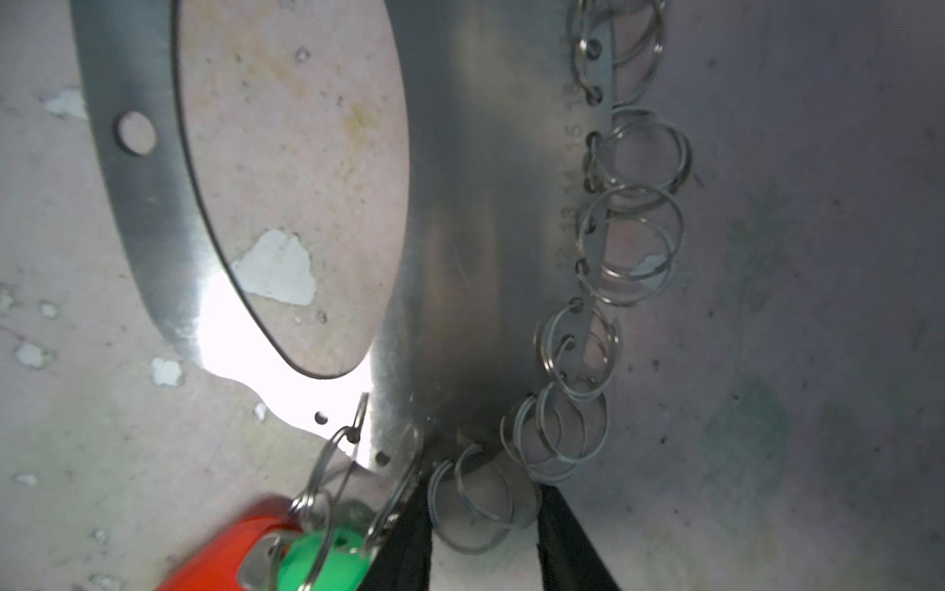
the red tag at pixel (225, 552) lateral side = Left.
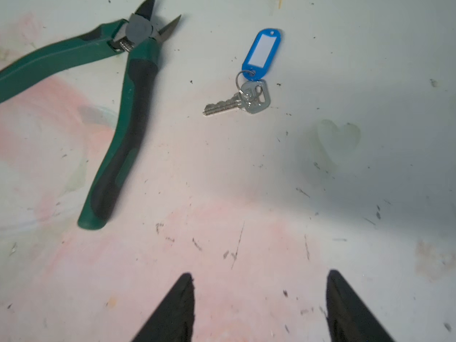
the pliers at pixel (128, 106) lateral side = Left.
